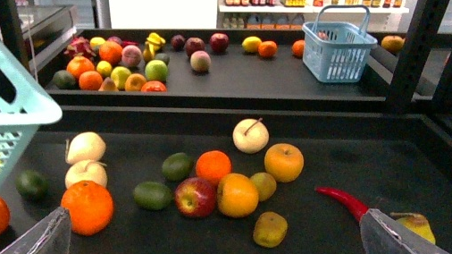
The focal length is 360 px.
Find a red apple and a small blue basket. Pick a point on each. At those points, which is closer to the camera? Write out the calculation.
Red apple: pixel (195, 198), depth ≈ 67.8 cm
Small blue basket: pixel (334, 51), depth ≈ 129.8 cm
Compare the depths: 67.8 < 129.8
Closer to the camera: red apple
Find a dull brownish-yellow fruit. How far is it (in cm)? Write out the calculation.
Location: (271, 229)
Edge pixels: (261, 247), (278, 214)
Span in pixels = √((278 − 261)² + (247 − 214)²) = 37 px
Actual span ≈ 6.7 cm
Depth = focal length × actual span / span in pixels = 360 × 6.7 / 37 = 65.2 cm
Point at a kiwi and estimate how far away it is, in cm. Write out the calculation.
Location: (262, 185)
Edge pixels: (259, 172), (270, 196)
Span in pixels = √((270 − 259)² + (196 − 172)²) = 26 px
Actual span ≈ 5.5 cm
Depth = focal length × actual span / span in pixels = 360 × 5.5 / 26 = 76.2 cm
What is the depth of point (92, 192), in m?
0.65
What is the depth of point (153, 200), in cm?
71.2
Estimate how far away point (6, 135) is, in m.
0.43
